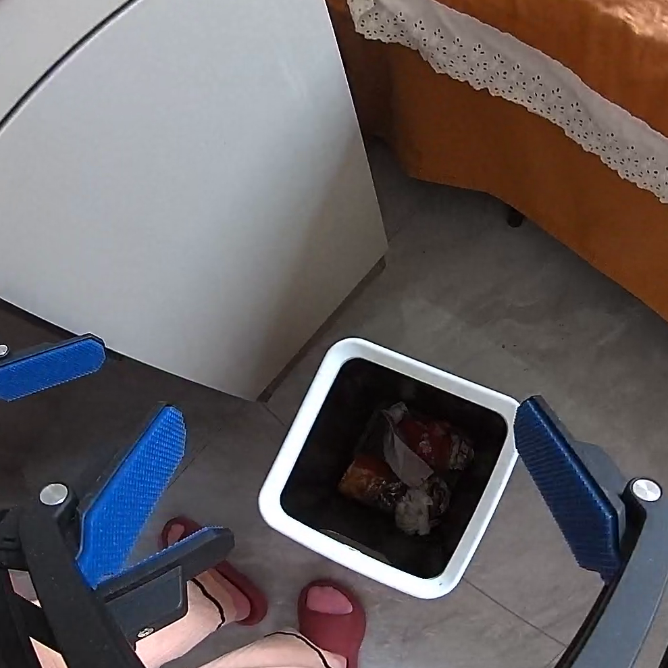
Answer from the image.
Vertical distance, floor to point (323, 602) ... 2.0 in
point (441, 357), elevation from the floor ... 0.0 in
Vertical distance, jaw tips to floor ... 21.6 in
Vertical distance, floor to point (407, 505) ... 2.5 in
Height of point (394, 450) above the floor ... 2.5 in
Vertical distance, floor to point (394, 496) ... 2.4 in
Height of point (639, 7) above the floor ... 19.8 in
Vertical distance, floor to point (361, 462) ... 2.4 in
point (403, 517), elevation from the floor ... 2.6 in
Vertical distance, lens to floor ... 26.8 in
